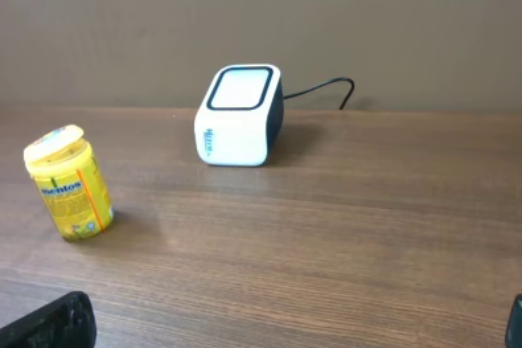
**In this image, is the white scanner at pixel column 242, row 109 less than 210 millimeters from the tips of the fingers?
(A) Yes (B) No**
B

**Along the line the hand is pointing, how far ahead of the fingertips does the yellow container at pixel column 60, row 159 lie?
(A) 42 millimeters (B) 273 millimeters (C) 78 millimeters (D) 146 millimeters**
B

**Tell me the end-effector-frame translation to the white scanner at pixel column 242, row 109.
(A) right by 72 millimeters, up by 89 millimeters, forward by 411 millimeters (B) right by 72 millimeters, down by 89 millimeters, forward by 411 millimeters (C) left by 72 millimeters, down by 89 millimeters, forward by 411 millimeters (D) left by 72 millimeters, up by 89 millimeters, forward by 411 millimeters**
C

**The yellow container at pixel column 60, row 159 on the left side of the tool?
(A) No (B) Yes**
B

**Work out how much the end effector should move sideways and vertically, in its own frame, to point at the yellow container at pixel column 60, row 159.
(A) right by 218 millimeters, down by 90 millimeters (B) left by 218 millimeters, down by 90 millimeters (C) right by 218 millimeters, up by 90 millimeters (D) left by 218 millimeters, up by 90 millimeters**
B

